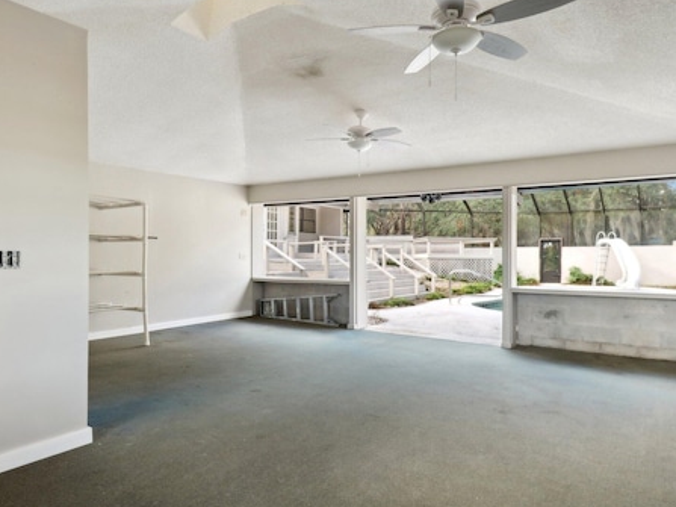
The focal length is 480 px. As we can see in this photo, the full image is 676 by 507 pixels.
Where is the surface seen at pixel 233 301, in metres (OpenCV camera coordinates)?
(-1.86, 0.86, 8.47)

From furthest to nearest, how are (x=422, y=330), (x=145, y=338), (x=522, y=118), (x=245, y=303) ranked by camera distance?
(x=245, y=303) → (x=422, y=330) → (x=145, y=338) → (x=522, y=118)

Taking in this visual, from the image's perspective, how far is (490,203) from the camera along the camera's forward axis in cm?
1327

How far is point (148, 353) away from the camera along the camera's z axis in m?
5.56

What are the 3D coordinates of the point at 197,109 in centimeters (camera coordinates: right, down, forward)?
(-158, -161, 533)

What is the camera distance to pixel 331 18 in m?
3.58

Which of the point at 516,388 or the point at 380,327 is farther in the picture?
the point at 380,327

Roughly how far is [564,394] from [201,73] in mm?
4412

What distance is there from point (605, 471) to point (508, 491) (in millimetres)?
662

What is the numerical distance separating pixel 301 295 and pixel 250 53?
4.67m

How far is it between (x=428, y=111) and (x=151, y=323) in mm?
5010

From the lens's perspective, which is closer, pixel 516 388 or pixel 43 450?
pixel 43 450

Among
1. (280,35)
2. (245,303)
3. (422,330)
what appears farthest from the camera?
(245,303)

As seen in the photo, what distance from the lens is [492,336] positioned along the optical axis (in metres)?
6.85

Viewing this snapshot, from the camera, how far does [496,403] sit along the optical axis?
3.88 meters

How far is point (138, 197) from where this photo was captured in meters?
6.94

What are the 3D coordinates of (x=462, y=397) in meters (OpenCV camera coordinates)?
(1.04, 1.20, 4.03)

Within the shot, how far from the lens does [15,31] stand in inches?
106

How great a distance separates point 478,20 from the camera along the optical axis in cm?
263

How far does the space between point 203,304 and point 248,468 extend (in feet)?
18.1

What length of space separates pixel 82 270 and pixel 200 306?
495 centimetres

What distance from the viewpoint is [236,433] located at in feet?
10.5

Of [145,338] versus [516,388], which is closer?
[516,388]
